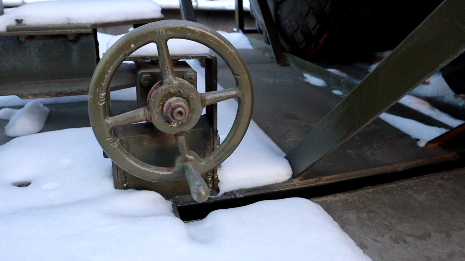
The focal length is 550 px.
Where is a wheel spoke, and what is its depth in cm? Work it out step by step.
Position in the image: (128, 118)
Endpoints: (106, 123), (148, 113)
Size in pixels = √((148 − 106)² + (123 − 113)²) = 43 px
Actual size ≈ 5.9 cm
Distance = focal length × actual size ÷ size in pixels = 550 × 5.9 ÷ 43 = 75.5 cm
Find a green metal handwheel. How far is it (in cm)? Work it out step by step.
Position in the image: (170, 103)
Endpoints: (159, 21), (194, 198)
Size in pixels = √((194 − 159)² + (198 − 21)²) = 180 px
Actual size ≈ 25.2 cm
Distance = focal length × actual size ÷ size in pixels = 550 × 25.2 ÷ 180 = 77.0 cm
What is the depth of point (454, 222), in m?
0.906
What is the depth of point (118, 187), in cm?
88.8
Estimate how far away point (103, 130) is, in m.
0.771
